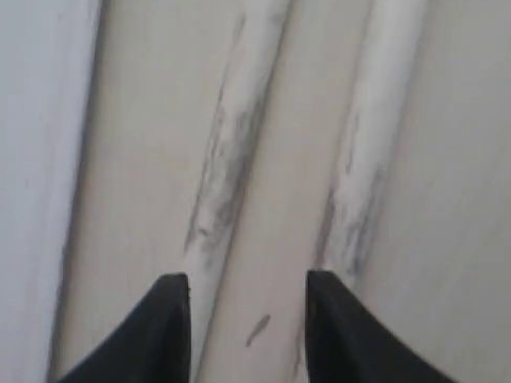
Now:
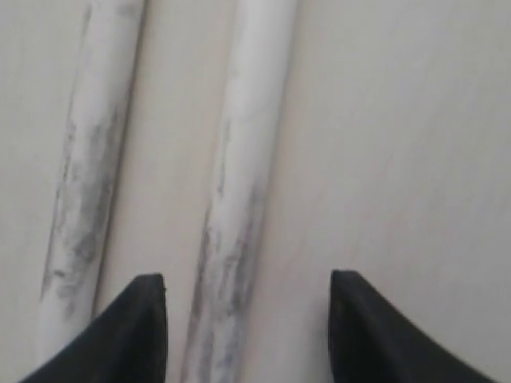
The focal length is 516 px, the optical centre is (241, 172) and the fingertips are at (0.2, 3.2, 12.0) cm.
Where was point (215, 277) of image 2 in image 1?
[338, 241]
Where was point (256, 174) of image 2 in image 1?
[380, 156]
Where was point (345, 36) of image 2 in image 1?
[466, 41]
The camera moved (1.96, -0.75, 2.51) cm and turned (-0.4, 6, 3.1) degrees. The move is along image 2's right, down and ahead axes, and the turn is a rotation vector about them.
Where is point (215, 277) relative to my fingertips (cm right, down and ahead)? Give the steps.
Same point in image 1: (338, 241)
Lens distortion: small
With the camera's turn undone = (338, 241) rotated by (0.4, -6, -3.1) degrees = (286, 233)
Parallax in x = 286 − 215 = 71 px
Pixels from centre = 286 − 241 = 45 px
Depth = (focal length × move right − pixels from centre × move ahead) / parallax = (516 × 1.96 − 45 × 2.51) / 71 = (1011.36 − 112.95) / 71 = 898.41 / 71 = 12.7 cm
Right of the camera = (x − centre x) × depth / focal length = (215 − 241) × 12.7 / 516 = -0.6 cm
Down from the camera = (y − centre y) × depth / focal length = (277 − 172) × 12.7 / 516 = 2.6 cm
From the fingertips = (right, down, depth) − fingertips = (-0.6, 2.6, 12.7) − (0.2, 3.2, 12.0) = (-0.8, -0.6, 0.7) cm
Is that point where the fingertips would close? maybe
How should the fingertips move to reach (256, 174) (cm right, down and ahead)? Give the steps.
Same point in image 1: (380, 156)
Lens distortion: small
With the camera's turn undone = (380, 156) rotated by (0.4, -6, -3.1) degrees = (322, 147)
Parallax in x = 322 − 256 = 66 px
Pixels from centre = 322 − 241 = 81 px
Depth = (focal length × move right − pixels from centre × move ahead) / parallax = (516 × 1.96 − 81 × 2.51) / 66 = (1011.36 − 203.31) / 66 = 808.05 / 66 = 12.2 cm
Right of the camera = (x − centre x) × depth / focal length = (256 − 241) × 12.2 / 516 = 0.4 cm
Down from the camera = (y − centre y) × depth / focal length = (174 − 172) × 12.2 / 516 = 0.0 cm
From the fingertips = (right, down, depth) − fingertips = (0.4, 0.0, 12.2) − (0.2, 3.2, 12.0) = (0.2, -3.2, 0.2) cm
Is that point where the fingertips would close? no
